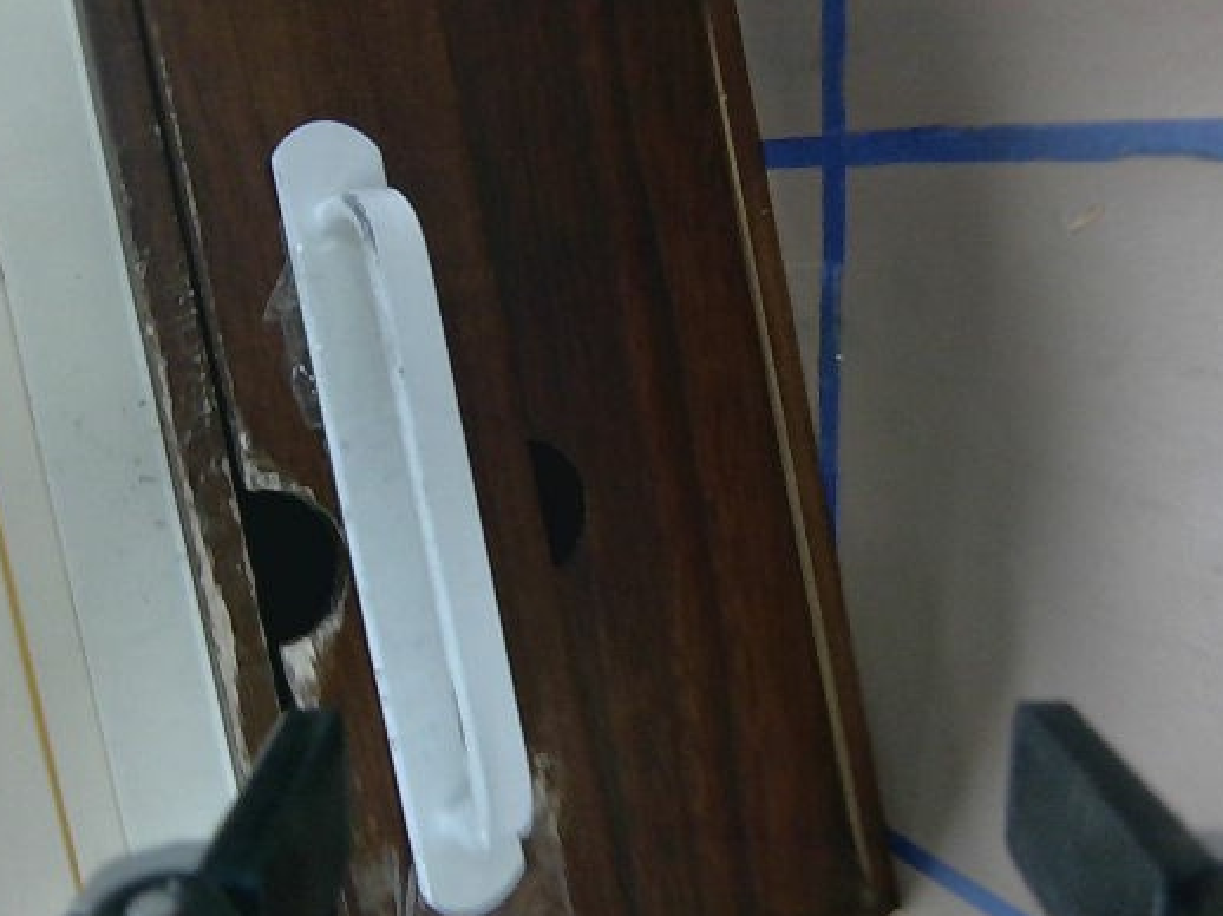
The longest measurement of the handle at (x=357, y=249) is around 20.9 cm.
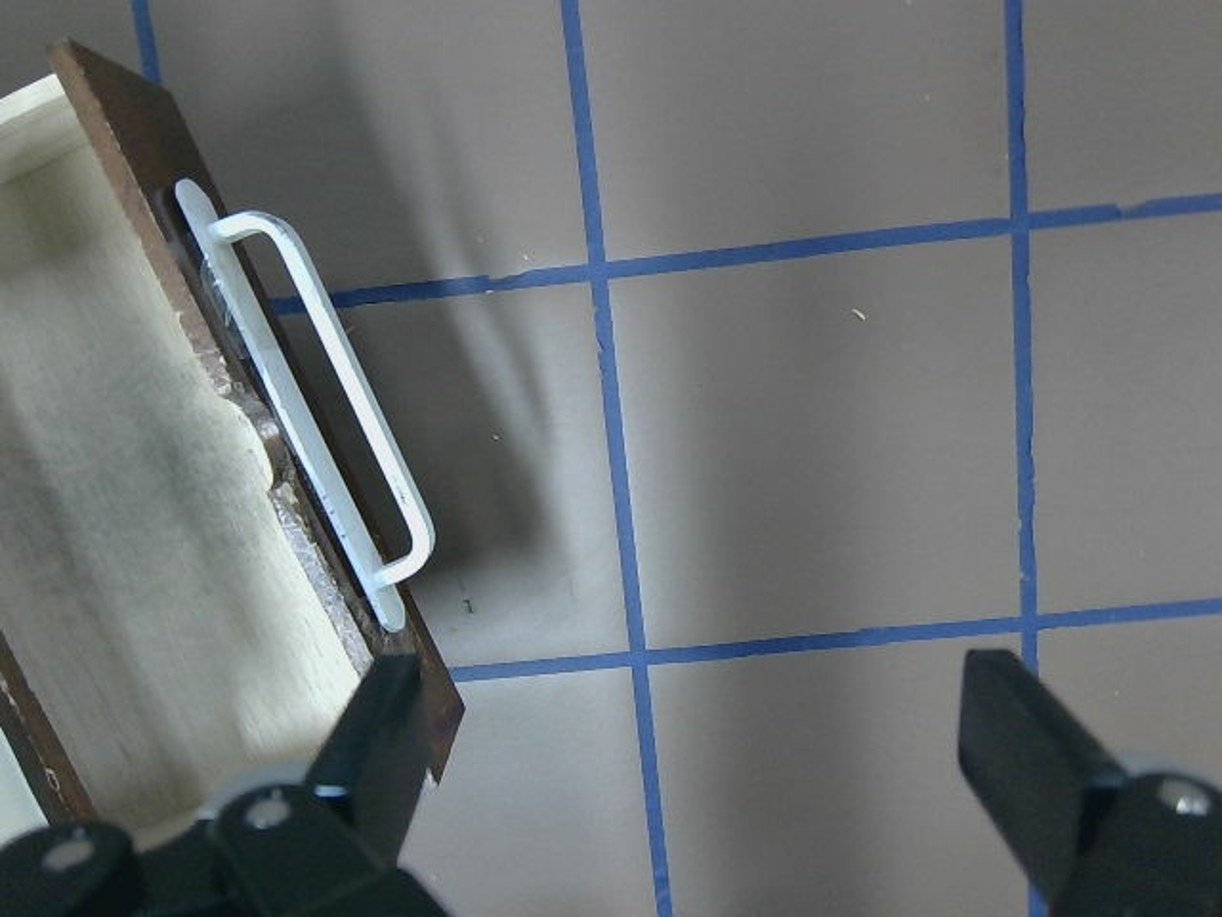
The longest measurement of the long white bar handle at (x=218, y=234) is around 16.4 cm.
